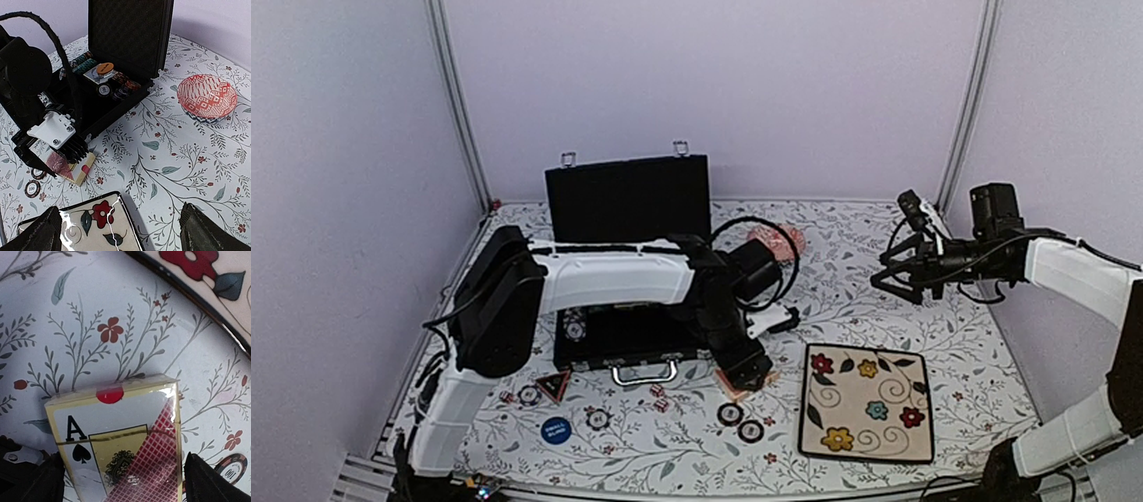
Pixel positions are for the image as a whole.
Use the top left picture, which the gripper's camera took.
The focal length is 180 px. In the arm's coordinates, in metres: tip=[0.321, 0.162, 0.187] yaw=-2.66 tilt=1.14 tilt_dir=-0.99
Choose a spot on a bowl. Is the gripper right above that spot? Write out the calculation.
Bowl: pixel (207, 97)
Where the gripper would land: (147, 234)
Offset right in the image ≈ 0.157 m
Offset up in the image ≈ 0.242 m
Image right, in the arm's axes = (cos(yaw), sin(yaw)) = (cos(-2.66), sin(-2.66)) = (-0.886, -0.463)
Image up, in the arm's axes = (-sin(yaw), cos(yaw)) = (0.463, -0.886)
Move = offset right × image right + offset up × image up = 0.157 × (-0.886, -0.463) + 0.242 × (0.463, -0.886) = (-0.027, -0.287) m
Target = tip + move = (0.321, 0.162) + (-0.027, -0.287) = (0.294, -0.125) m
Distance to move = √((-0.027)² + (-0.287)²) = 0.288 m
Lined up (within 0.02 m)? 0.288 ≥ 0.02, so no
